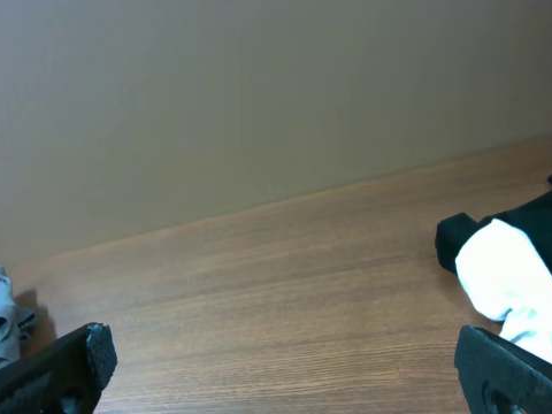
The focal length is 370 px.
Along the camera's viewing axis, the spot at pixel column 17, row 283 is 71.3 centimeters out.
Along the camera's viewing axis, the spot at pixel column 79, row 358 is 8.2 centimeters out.
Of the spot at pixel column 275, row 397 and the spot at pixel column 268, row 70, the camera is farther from the spot at pixel column 268, row 70.
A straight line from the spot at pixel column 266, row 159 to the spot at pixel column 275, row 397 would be 39.1 centimeters long.
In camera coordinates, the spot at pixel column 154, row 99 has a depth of 58.9 centimeters.
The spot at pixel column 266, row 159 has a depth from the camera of 61.6 centimeters.
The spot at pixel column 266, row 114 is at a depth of 57.8 centimeters.
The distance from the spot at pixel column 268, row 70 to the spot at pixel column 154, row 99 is 18.8 centimeters.
